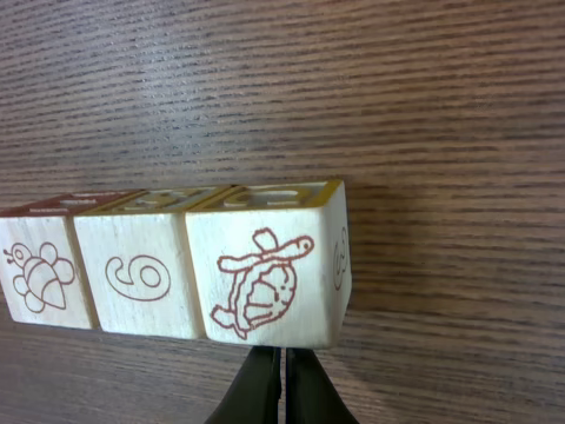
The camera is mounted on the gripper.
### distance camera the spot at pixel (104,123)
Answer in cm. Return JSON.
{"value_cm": 11.4}

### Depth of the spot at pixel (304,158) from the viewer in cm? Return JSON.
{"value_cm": 10.0}

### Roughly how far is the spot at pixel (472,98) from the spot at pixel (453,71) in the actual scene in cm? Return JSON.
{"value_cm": 0.7}

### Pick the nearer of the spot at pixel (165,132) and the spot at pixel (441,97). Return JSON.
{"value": "spot at pixel (441,97)"}

